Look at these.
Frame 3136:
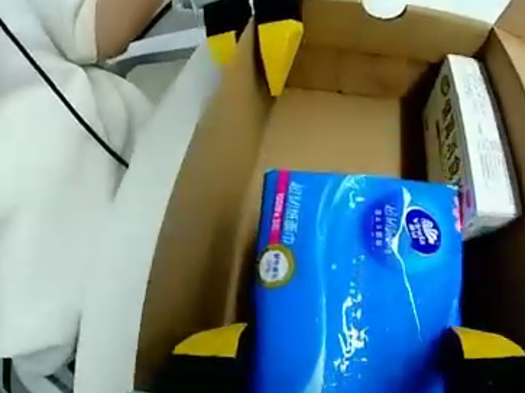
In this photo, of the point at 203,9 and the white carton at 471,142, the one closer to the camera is the white carton at 471,142.
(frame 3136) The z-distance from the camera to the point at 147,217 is 216 mm.
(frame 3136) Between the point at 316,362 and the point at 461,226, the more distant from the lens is the point at 461,226.
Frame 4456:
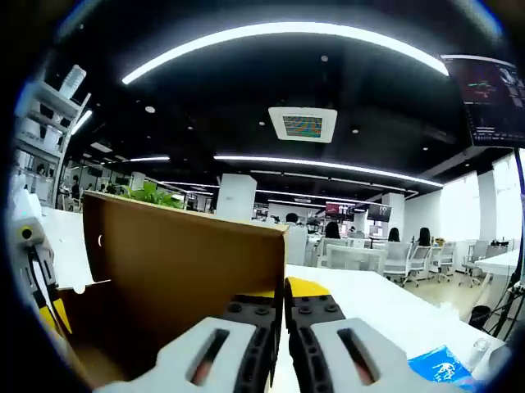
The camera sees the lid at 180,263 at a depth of 133 mm.
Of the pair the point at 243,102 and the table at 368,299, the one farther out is the point at 243,102.
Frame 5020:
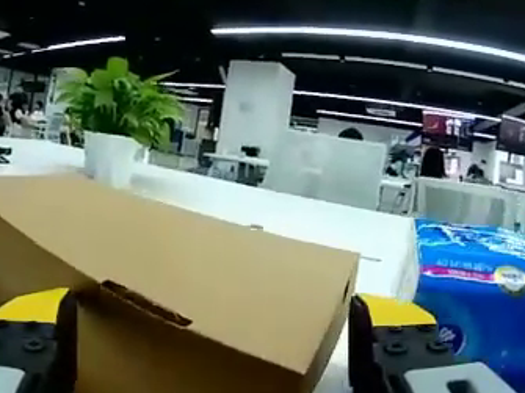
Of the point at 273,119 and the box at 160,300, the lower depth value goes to the box at 160,300.
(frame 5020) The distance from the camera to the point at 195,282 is 138 mm.
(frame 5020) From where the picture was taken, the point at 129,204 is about 253 mm away.
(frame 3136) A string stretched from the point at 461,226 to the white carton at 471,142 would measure 44 mm.
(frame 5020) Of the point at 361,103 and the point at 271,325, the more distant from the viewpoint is the point at 361,103.
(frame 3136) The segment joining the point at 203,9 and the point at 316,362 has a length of 195 mm.
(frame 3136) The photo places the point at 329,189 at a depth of 128 mm.
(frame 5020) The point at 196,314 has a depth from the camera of 111 mm.
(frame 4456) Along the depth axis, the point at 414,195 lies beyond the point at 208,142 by 791 mm.
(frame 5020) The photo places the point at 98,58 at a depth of 4503 mm.
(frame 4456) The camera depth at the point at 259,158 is 3899 mm.
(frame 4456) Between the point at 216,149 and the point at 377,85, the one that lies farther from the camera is the point at 216,149.
